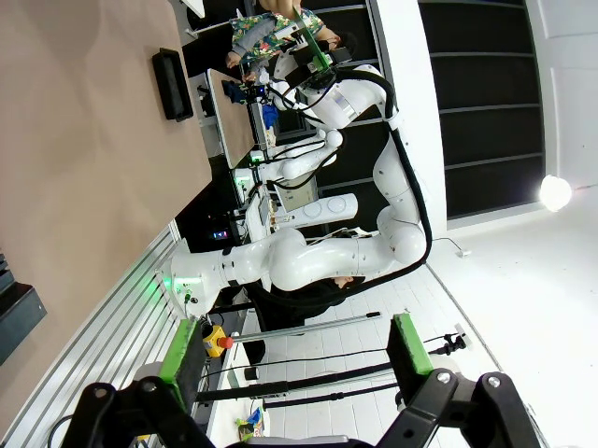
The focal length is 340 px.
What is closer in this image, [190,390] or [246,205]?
[190,390]

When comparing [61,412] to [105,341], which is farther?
[105,341]

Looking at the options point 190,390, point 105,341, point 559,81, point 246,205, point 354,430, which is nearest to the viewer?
point 190,390

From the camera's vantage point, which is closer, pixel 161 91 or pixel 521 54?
pixel 161 91

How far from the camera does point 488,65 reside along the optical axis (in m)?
4.250

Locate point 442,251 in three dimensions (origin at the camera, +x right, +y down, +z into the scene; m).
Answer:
(2.054, 0.314, 4.501)

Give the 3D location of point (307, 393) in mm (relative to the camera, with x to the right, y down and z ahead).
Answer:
(90, 1469, 2786)

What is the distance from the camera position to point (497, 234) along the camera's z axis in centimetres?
453.8

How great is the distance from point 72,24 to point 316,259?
29.82 inches

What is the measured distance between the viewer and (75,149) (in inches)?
14.91

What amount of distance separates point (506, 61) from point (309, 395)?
5506 mm

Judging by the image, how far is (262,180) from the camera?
6.673 feet

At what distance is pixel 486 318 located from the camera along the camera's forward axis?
10.087ft

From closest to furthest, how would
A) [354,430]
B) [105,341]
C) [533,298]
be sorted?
[105,341] → [354,430] → [533,298]

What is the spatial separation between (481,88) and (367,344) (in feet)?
13.554

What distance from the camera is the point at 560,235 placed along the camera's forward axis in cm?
403.1

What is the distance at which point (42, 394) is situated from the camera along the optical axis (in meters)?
0.360

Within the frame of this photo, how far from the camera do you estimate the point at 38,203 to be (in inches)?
11.78

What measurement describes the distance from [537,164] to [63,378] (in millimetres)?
6526

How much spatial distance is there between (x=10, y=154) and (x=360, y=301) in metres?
3.913

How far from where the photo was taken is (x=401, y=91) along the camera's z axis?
13.909ft

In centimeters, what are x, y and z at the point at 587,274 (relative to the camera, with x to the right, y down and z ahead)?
(363.8, 57.1, 309.1)

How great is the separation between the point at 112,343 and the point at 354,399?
259.8cm
